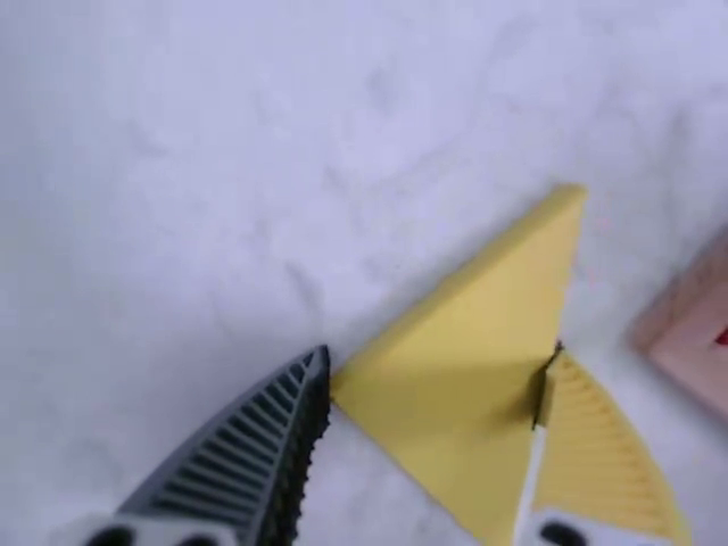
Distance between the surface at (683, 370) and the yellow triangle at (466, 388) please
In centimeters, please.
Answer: Around 4.8 centimeters, point to point.
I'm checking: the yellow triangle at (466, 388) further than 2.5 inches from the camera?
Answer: yes
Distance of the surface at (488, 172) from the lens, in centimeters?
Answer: 10.5 centimeters, roughly.
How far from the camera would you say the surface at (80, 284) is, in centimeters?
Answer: The surface at (80, 284) sits about 11.6 centimeters away.
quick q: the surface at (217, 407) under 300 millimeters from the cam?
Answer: yes
